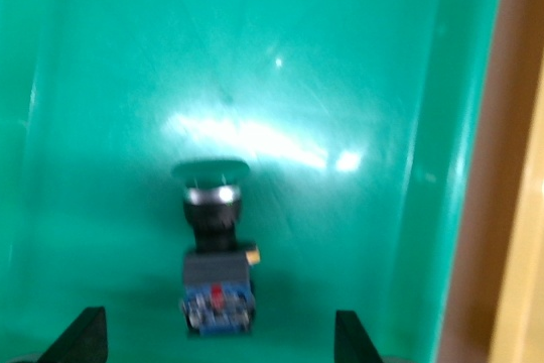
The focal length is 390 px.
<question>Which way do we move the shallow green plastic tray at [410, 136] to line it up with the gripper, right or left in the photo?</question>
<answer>left</answer>
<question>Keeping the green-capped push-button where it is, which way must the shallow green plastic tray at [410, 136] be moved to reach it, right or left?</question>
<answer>left</answer>
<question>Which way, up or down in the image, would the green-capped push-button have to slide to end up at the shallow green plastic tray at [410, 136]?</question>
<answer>up</answer>
